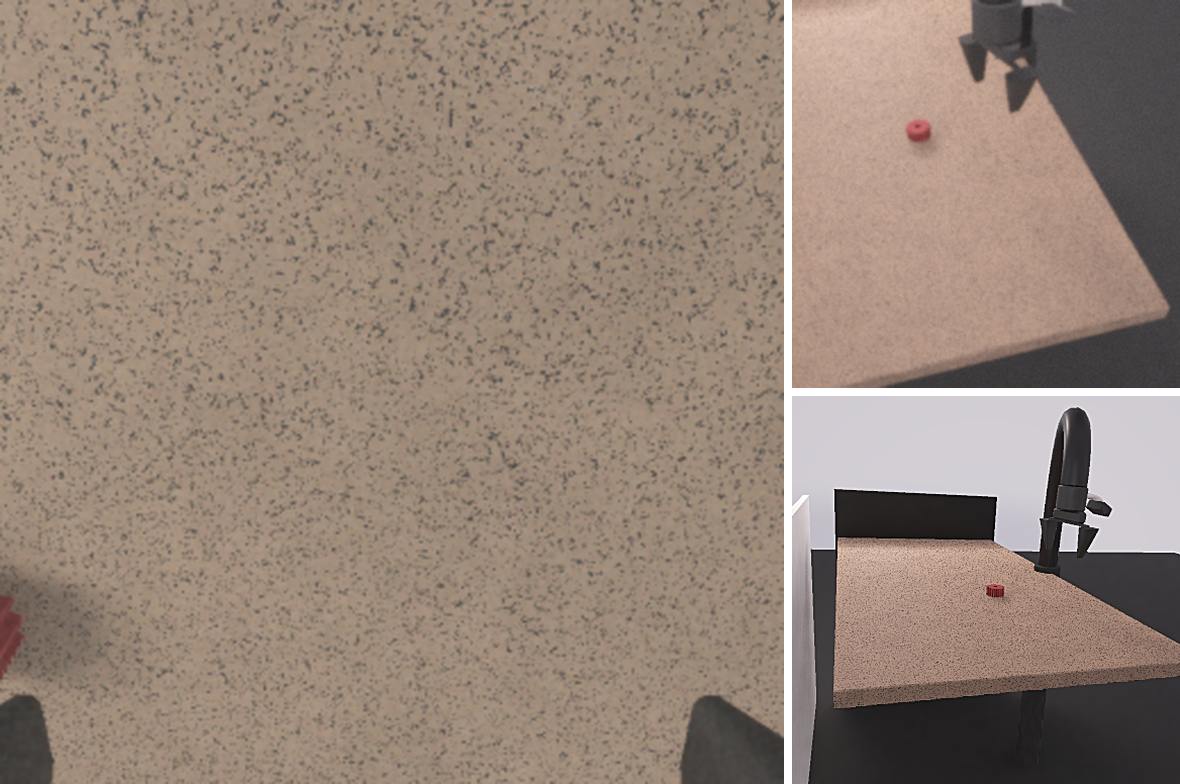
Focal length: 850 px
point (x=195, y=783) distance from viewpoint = 32 cm
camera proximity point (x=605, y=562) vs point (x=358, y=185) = Point (x=358, y=185)
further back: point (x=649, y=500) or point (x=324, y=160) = Point (x=649, y=500)
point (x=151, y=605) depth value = 28 cm
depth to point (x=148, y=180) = 23 cm
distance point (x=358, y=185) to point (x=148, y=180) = 6 cm
